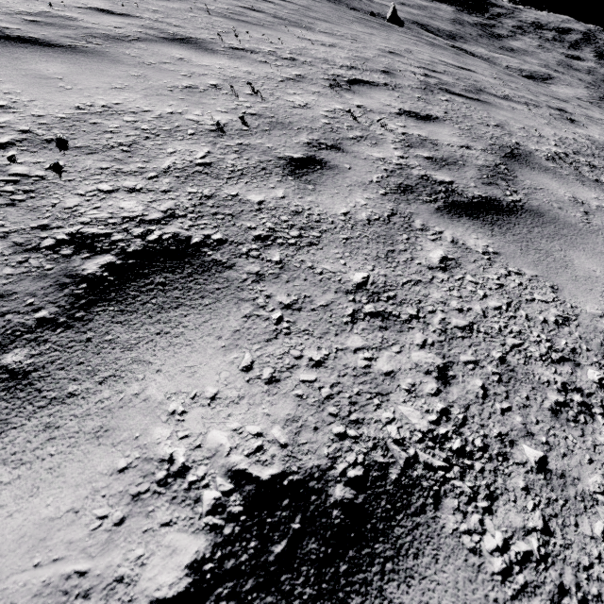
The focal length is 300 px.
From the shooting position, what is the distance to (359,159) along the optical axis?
230 centimetres

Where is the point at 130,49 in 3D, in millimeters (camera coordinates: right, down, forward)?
(-1705, -2513, 3006)

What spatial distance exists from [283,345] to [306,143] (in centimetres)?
181

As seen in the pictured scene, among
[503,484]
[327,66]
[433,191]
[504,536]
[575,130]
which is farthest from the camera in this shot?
[575,130]

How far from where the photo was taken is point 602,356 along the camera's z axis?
1406mm

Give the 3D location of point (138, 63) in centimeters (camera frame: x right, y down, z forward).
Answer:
(-150, -218, 277)

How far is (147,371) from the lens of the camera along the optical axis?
3.00 ft

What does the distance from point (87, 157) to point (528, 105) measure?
8.38m

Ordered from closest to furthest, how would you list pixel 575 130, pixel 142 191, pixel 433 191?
pixel 142 191 → pixel 433 191 → pixel 575 130

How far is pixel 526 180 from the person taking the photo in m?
2.86

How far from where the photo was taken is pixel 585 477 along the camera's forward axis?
98 cm

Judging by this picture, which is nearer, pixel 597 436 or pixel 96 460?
pixel 96 460

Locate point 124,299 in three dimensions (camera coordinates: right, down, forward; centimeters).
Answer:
(-62, -1, 106)

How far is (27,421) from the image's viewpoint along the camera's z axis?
2.51 feet

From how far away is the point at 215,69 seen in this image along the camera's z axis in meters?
3.11

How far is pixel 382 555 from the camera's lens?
733mm

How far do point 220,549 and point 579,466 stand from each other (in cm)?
115

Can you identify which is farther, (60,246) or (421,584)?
(60,246)

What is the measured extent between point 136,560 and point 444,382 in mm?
1031

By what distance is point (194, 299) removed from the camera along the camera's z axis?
1126 mm

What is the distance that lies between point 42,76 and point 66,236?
1.91 metres

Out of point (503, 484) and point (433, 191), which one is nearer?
point (503, 484)

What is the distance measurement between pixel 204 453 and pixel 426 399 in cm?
74
